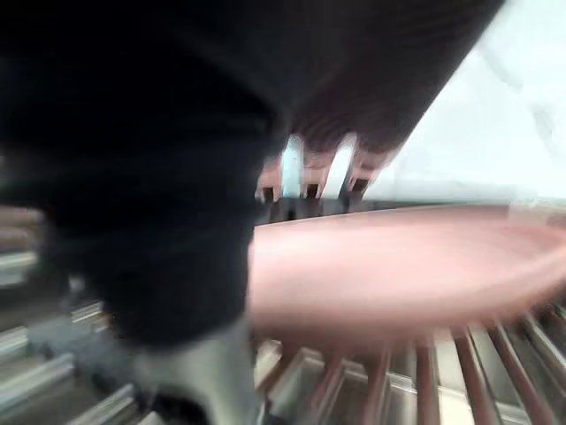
1. Estimate the camera's range to the spot at 416,223. Use a full sentence.
Looking through the camera, the spot at 416,223 is about 4.5 inches away.
2. I'm checking: the spot at 235,367 further than 1 inch from the camera?
Yes
3. camera to the spot at 526,93 distance pls
Use a full sentence.
Relative to the camera, the spot at 526,93 sits at a depth of 11.8 inches.
4. From where this photo was taken, how far away is the spot at 415,336? Use a full sentence.
Along the camera's viewing axis, the spot at 415,336 is 2.9 inches out.
5. Any idea how far the spot at 448,179 is from the spot at 415,336? Use a full sentence.
As the crow flies, the spot at 448,179 to the spot at 415,336 is 13.3 inches.
